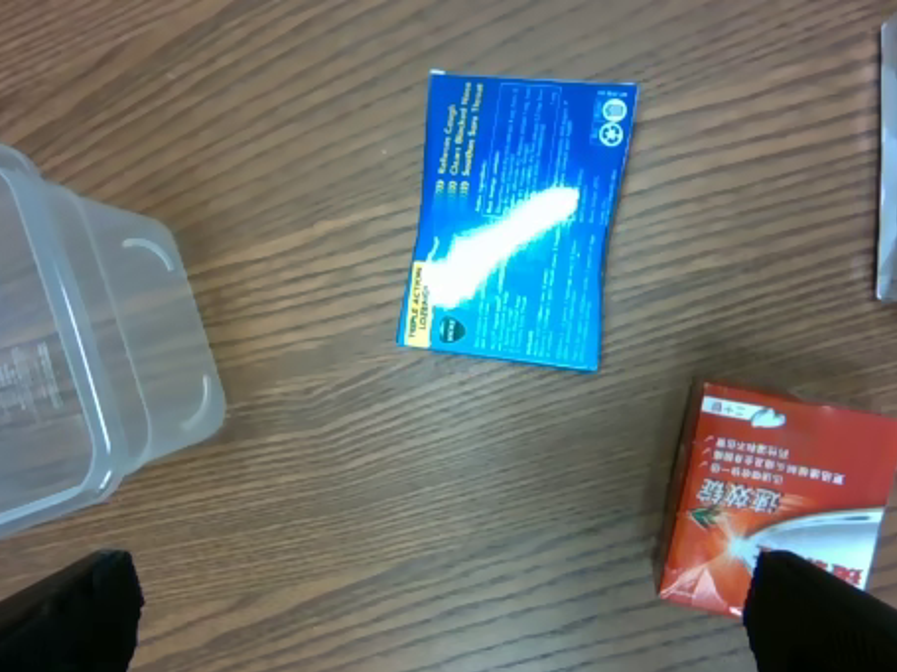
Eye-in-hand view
(1) Where would you grab the container at (12, 367), its right or left side, to pull it out toward the nearest side edge of the image?
a) left b) right
Solution: a
(2) If this photo were rotated 90 degrees counterclockwise, would the red box at (787, 462) end up nearer the bottom or top?
a) bottom b) top
Solution: b
